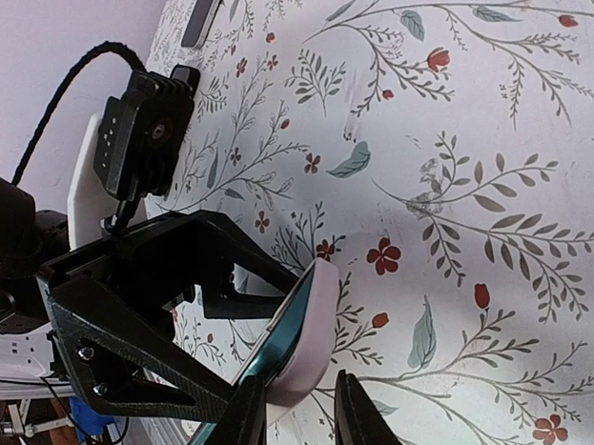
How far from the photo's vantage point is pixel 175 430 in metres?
0.322

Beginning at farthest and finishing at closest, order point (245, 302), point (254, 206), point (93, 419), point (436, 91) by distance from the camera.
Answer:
point (93, 419), point (254, 206), point (245, 302), point (436, 91)

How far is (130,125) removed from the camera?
109mm

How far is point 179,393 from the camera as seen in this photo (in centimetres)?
10.7

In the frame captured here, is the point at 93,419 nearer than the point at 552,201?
No

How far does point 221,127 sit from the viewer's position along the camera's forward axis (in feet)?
0.856

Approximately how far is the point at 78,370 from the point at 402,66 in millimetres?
196

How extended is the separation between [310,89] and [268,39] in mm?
76

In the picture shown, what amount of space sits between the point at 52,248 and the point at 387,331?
194 mm

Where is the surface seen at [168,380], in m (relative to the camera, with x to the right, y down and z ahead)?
(-0.044, 0.054, 0.097)

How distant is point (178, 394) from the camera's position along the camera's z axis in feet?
0.352

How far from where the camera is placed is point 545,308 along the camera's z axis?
0.089 m

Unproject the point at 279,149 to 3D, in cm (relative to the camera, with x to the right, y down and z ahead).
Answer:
(-1.1, -4.6, 20.2)

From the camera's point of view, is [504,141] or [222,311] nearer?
[504,141]

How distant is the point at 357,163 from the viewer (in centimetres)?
15.7

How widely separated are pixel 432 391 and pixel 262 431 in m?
0.089

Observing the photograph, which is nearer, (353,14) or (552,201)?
(552,201)

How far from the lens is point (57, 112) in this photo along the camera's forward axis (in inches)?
19.09

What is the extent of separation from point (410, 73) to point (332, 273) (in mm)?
98

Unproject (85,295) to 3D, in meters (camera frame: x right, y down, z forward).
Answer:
(-0.078, 0.027, 0.101)

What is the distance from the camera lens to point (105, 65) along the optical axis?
1.685 feet

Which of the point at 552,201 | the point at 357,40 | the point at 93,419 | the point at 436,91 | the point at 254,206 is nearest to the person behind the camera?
the point at 552,201

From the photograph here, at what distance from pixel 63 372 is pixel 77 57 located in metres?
0.562
